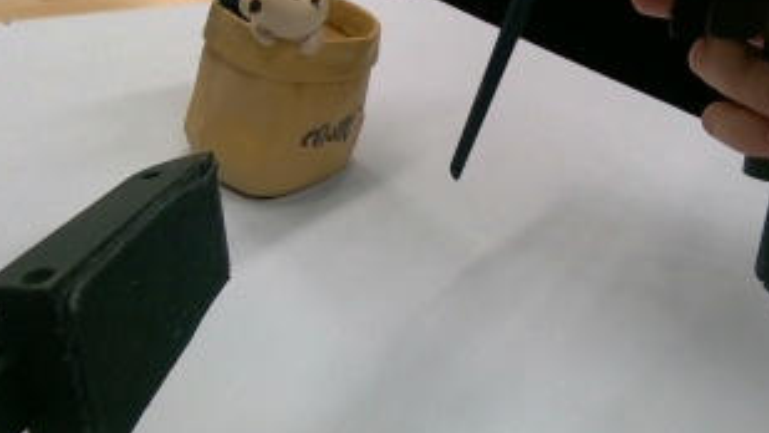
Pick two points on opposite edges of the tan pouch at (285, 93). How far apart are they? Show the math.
Real span ≈ 7.5 cm
Endpoints: (197, 75), (362, 110)
Span in pixels = √((362 − 197)² + (110 − 75)²) = 169 px
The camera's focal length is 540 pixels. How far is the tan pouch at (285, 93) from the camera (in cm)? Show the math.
Depth = focal length × real span ÷ span in pixels = 540 × 7.5 ÷ 169 = 24.0 cm
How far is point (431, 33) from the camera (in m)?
0.51
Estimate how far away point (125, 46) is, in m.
0.33
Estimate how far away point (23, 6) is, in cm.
38.4
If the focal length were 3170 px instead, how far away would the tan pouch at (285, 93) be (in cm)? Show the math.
Depth = focal length × real span ÷ span in pixels = 3170 × 7.5 ÷ 169 = 140.7 cm
